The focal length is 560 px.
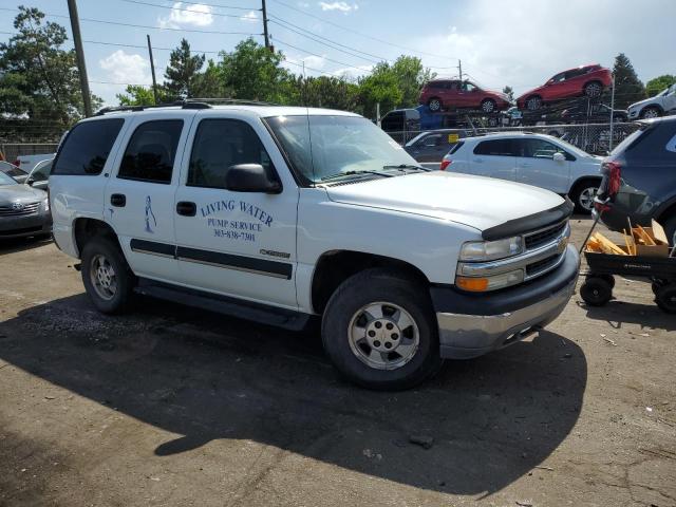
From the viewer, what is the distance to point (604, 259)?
534cm

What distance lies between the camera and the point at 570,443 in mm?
3184

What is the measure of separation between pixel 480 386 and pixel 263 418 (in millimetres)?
1518

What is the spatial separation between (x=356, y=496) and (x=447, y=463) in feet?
1.86

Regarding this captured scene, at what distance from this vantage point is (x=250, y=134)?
4.35 metres

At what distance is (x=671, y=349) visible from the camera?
14.6 feet

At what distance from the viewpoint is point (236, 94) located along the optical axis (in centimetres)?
3647

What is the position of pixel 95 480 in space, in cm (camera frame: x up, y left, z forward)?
(-123, 132, 304)

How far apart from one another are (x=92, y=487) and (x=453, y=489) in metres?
1.89

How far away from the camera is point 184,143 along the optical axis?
4.77 metres

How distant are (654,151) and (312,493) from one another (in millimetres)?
5746

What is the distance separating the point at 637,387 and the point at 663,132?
392cm

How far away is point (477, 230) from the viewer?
332cm

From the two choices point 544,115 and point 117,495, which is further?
point 544,115

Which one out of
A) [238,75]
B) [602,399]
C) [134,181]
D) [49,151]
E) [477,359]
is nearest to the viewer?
[602,399]

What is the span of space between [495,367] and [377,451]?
4.77 ft

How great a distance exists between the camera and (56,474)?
3105 millimetres

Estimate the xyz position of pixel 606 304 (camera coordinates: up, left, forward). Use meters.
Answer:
(-0.51, -2.70, 5.61)

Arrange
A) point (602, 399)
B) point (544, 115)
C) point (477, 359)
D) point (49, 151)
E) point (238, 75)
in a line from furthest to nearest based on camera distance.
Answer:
point (238, 75) > point (49, 151) > point (544, 115) > point (477, 359) > point (602, 399)

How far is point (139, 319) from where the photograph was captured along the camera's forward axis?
570 centimetres

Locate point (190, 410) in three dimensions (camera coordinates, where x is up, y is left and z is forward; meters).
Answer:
(-1.06, 0.99, 3.77)

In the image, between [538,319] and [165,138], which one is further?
[165,138]

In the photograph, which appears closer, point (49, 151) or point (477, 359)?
point (477, 359)
